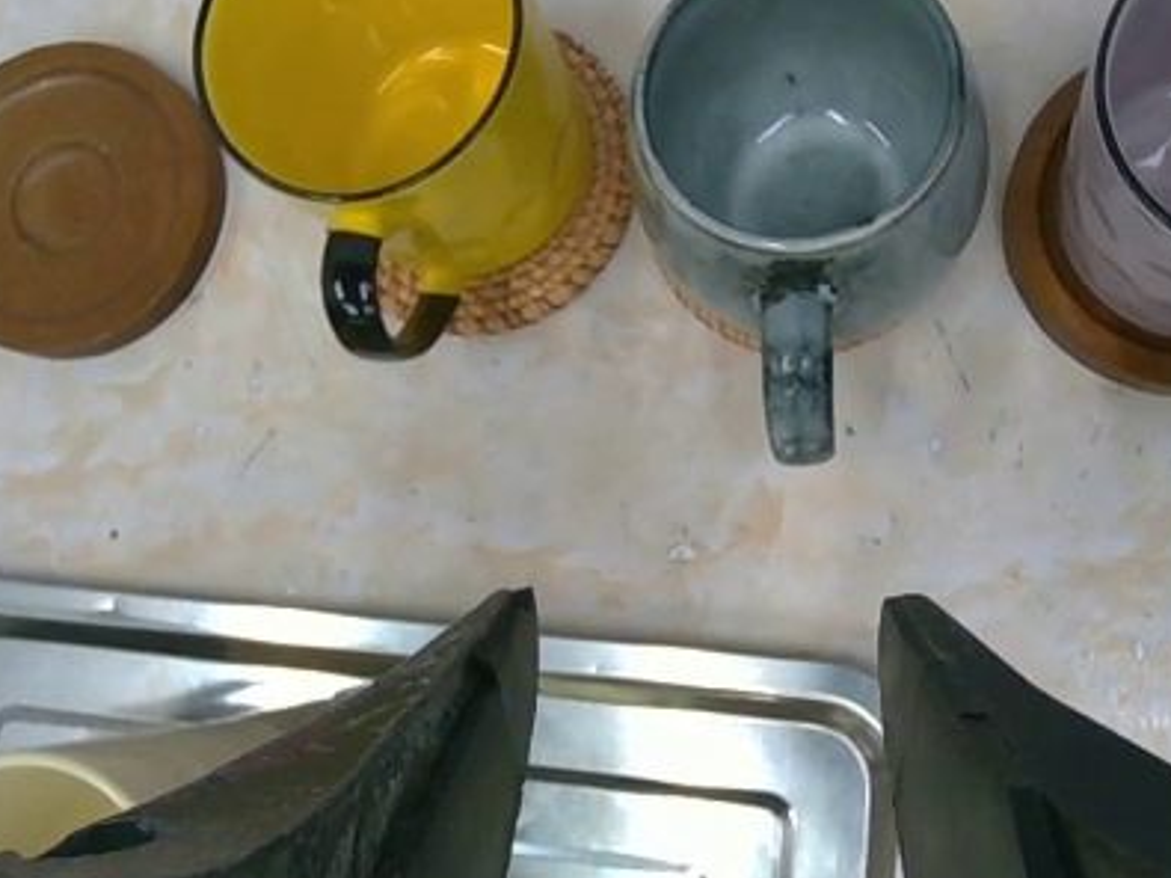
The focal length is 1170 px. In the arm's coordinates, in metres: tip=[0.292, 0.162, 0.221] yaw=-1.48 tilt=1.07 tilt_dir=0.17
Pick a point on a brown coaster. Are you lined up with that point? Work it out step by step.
Brown coaster: at (69, 185)
Spot straight below the gripper: (809, 655)
Offset right in the image ≈ -0.250 m
Offset up in the image ≈ 0.157 m
Image right, in the arm's axes = (cos(yaw), sin(yaw)) = (cos(-1.48), sin(-1.48)) = (0.091, -0.996)
Image up, in the arm's axes = (-sin(yaw), cos(yaw)) = (0.996, 0.091)
Move = offset right × image right + offset up × image up = -0.250 × (0.091, -0.996) + 0.157 × (0.996, 0.091) = (0.134, 0.263) m
Target = tip + move = (0.292, 0.162) + (0.134, 0.263) = (0.426, 0.425) m
Distance to move = √(0.134² + 0.263²) = 0.295 m
Lined up (within 0.02 m)? 0.295 ≥ 0.02, so no
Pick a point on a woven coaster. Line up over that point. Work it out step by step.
Woven coaster: at (532, 289)
Spot straight below the gripper: (809, 655)
Offset right in the image ≈ -0.087 m
Offset up in the image ≈ 0.114 m
Image right, in the arm's axes = (cos(yaw), sin(yaw)) = (cos(-1.48), sin(-1.48)) = (0.091, -0.996)
Image up, in the arm's axes = (-sin(yaw), cos(yaw)) = (0.996, 0.091)
Move = offset right × image right + offset up × image up = -0.087 × (0.091, -0.996) + 0.114 × (0.996, 0.091) = (0.106, 0.097) m
Target = tip + move = (0.292, 0.162) + (0.106, 0.097) = (0.398, 0.259) m
Distance to move = √(0.106² + 0.097²) = 0.144 m
Already lined up (within 0.02 m)? 0.144 ≥ 0.02, so no
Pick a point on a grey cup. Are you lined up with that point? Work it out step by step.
Grey cup: at (807, 108)
Spot straight below the gripper: (809, 655)
Offset right in the image ≈ 0.002 m
Offset up in the image ≈ 0.164 m
Image right, in the arm's axes = (cos(yaw), sin(yaw)) = (cos(-1.48), sin(-1.48)) = (0.091, -0.996)
Image up, in the arm's axes = (-sin(yaw), cos(yaw)) = (0.996, 0.091)
Move = offset right × image right + offset up × image up = 0.002 × (0.091, -0.996) + 0.164 × (0.996, 0.091) = (0.164, 0.013) m
Target = tip + move = (0.292, 0.162) + (0.164, 0.013) = (0.456, 0.175) m
Distance to move = √(0.164² + 0.013²) = 0.165 m
Lined up (within 0.02 m)? 0.165 ≥ 0.02, so no
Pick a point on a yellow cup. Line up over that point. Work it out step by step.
Yellow cup: at (386, 78)
Spot straight below the gripper: (809, 655)
Offset right in the image ≈ -0.132 m
Offset up in the image ≈ 0.181 m
Image right, in the arm's axes = (cos(yaw), sin(yaw)) = (cos(-1.48), sin(-1.48)) = (0.091, -0.996)
Image up, in the arm's axes = (-sin(yaw), cos(yaw)) = (0.996, 0.091)
Move = offset right × image right + offset up × image up = -0.132 × (0.091, -0.996) + 0.181 × (0.996, 0.091) = (0.168, 0.148) m
Target = tip + move = (0.292, 0.162) + (0.168, 0.148) = (0.460, 0.310) m
Distance to move = √(0.168² + 0.148²) = 0.224 m
Already lined up (within 0.02 m)? 0.224 ≥ 0.02, so no
